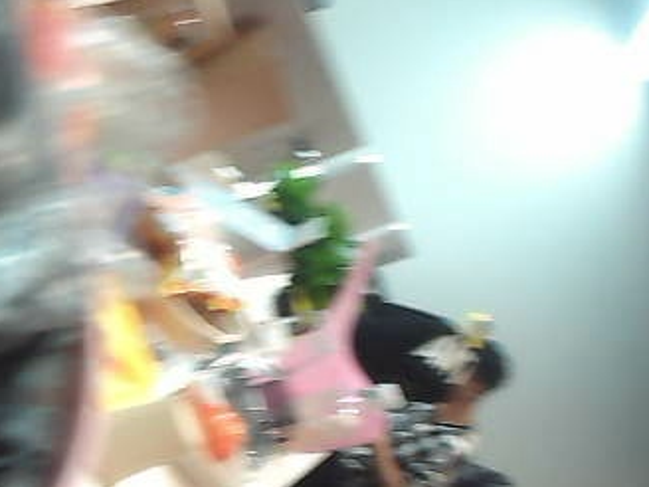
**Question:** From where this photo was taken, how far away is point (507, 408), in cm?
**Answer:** 484.6 cm

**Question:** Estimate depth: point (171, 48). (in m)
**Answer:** 1.001 m

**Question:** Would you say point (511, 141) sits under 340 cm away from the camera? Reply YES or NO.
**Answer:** NO

